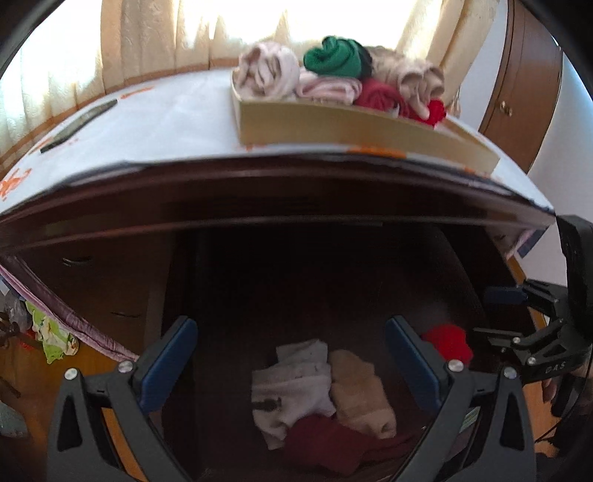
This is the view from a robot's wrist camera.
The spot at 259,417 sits 15 cm from the camera.
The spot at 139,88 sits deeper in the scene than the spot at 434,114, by 10 cm.
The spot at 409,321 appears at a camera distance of 23 cm.
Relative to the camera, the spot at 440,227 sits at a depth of 34 cm.
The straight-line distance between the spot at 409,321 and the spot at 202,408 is 24 cm.
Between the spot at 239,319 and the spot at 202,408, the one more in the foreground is the spot at 202,408.
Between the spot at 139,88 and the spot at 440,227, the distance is 68 cm.
